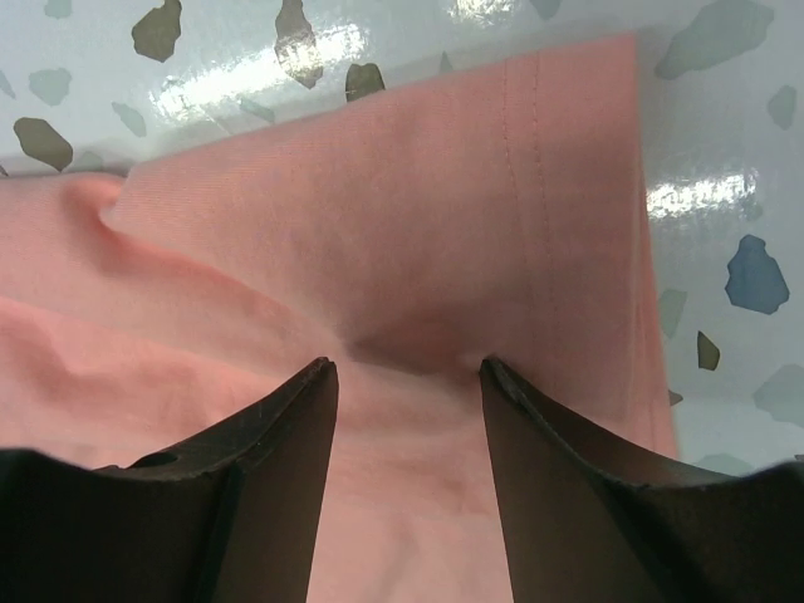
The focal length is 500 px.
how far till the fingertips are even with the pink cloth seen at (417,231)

1.7 centimetres ahead.

